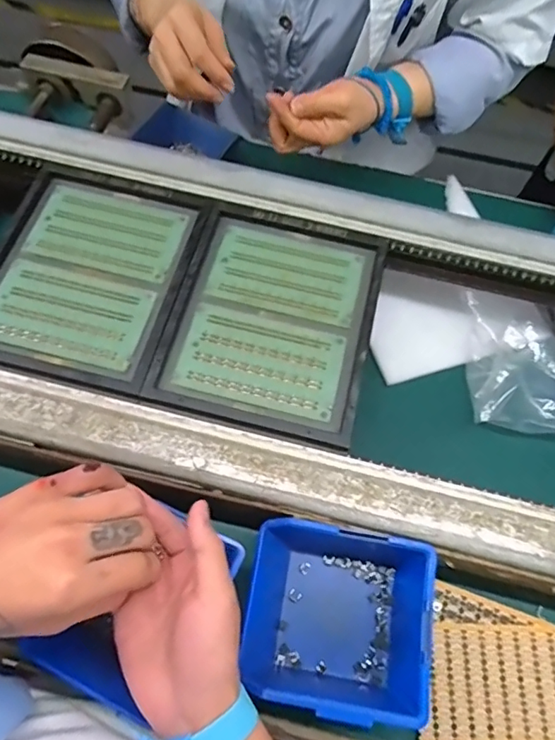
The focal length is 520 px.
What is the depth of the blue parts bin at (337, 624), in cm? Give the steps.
Endpoints: (337, 528), (339, 723)
Physical size: about 15.0 cm
Size in the image = sqrt((339 - 337)^2 + (723 - 528)^2) = 195 px
Depth = focal length * physical size / size in the image = 520 * 15.0 / 195 = 40.0 cm
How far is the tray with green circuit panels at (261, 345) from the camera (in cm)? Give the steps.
Endpoints: (175, 300), (365, 345)
Physical size: about 18.0 cm
Size in the image = sqrt((365 - 175)^2 + (345 - 300)^2) = 195 px
Depth = focal length * physical size / size in the image = 520 * 18.0 / 195 = 48.0 cm
